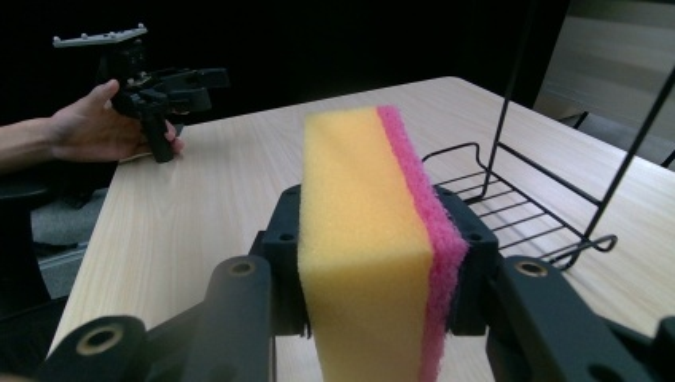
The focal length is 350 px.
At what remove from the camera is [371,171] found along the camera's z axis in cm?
7.5

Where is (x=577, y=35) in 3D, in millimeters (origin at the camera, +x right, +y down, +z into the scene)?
(902, -581, 1289)

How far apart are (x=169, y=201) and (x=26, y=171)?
0.723 feet

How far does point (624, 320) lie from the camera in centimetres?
23.5

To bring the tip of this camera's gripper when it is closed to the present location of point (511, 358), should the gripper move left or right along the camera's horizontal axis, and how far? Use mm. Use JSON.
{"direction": "right", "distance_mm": 24}

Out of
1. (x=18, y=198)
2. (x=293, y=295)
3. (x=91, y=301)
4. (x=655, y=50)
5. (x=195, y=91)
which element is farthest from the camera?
(x=655, y=50)

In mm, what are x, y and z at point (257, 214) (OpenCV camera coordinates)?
(-83, 25, 359)

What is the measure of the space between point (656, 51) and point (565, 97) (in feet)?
1.085

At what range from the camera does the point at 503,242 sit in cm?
29.9

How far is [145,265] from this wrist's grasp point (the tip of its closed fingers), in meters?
0.276

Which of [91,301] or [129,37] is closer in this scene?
[91,301]

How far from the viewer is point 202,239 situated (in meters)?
0.333

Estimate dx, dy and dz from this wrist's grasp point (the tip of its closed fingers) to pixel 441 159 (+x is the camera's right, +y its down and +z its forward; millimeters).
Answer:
(118, -43, 306)

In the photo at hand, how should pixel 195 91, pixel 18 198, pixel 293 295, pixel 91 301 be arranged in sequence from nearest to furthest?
pixel 293 295
pixel 91 301
pixel 195 91
pixel 18 198

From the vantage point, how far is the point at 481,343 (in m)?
0.230

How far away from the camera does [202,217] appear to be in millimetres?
361

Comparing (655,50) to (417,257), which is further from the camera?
(655,50)

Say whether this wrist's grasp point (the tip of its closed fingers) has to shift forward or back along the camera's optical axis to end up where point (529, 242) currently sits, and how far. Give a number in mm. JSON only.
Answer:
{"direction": "forward", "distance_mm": 185}

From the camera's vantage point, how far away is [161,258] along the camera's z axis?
316mm

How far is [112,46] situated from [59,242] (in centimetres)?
137.6

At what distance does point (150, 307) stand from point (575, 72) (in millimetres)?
1611

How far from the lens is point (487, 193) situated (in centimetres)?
35.8

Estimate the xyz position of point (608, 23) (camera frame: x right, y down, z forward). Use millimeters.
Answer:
(933, -575, 1179)

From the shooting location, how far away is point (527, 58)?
110.6cm

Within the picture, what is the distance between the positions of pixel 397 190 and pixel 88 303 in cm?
31.5

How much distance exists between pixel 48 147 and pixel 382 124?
1.602 ft

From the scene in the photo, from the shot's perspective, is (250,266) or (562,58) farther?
(562,58)
